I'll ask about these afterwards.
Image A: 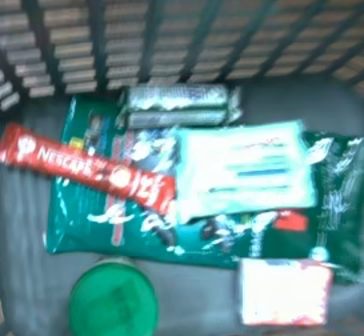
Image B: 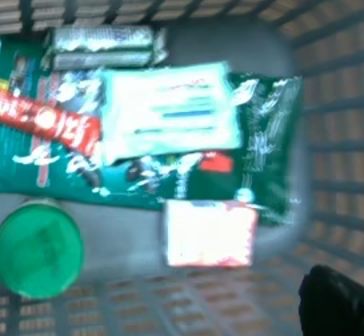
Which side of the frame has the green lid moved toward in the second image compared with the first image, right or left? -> left
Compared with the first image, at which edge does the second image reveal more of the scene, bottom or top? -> bottom
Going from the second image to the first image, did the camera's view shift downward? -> no
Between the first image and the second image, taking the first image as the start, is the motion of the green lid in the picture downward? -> no
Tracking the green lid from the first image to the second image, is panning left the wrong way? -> no
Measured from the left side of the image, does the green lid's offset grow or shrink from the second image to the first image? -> grow
